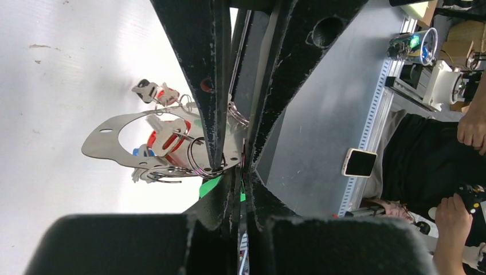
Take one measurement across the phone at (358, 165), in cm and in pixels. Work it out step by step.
Real size ≈ 8.0 cm
Opposite edges: (356, 176), (362, 150)
Size in pixels = √((362 − 356)² + (176 − 150)²) = 27 px
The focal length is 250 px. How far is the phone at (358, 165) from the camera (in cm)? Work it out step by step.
Depth = focal length × real size / size in pixels = 250 × 8.0 / 27 = 74.1 cm
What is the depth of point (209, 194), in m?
0.096
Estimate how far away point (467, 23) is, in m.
2.996
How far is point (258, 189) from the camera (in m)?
0.100
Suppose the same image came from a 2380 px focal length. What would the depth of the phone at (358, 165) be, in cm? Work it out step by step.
Depth = focal length × real size / size in pixels = 2380 × 8.0 / 27 = 705.2 cm
